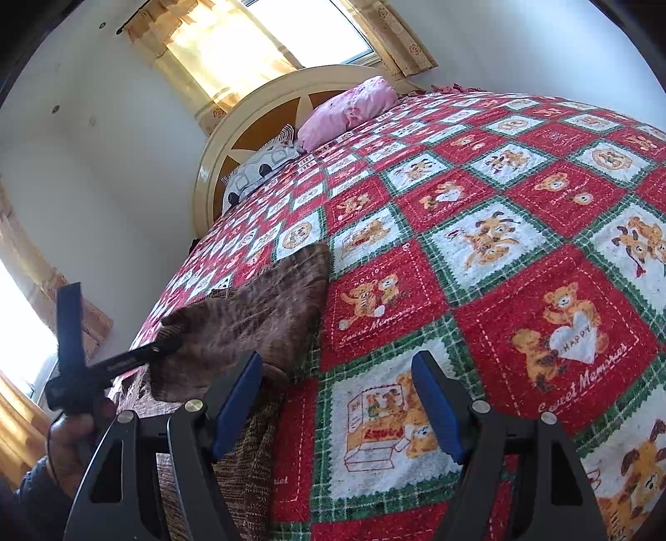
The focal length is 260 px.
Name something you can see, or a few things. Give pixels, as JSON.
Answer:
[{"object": "curtained window", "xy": [258, 37]}]

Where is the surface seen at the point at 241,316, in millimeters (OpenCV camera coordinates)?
(-99, 31, 253)

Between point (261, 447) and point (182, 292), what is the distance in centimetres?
62.6

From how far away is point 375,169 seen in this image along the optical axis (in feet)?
1.289

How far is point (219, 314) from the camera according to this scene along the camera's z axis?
0.273 m

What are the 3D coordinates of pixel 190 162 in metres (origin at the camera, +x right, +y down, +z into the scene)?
(-1.058, -0.904, 1.484)

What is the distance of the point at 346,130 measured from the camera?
103.7cm

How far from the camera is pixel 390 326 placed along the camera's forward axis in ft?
0.504

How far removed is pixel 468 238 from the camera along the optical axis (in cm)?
16.6

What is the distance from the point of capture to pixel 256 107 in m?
1.260

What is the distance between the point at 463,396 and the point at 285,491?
107mm

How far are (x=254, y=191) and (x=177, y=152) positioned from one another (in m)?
0.876

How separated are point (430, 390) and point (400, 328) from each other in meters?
0.063

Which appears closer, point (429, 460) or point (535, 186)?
point (429, 460)

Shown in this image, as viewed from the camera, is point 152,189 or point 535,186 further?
point 152,189

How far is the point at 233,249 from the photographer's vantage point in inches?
22.02

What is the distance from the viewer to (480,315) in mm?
120

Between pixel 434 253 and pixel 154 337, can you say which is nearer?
pixel 434 253
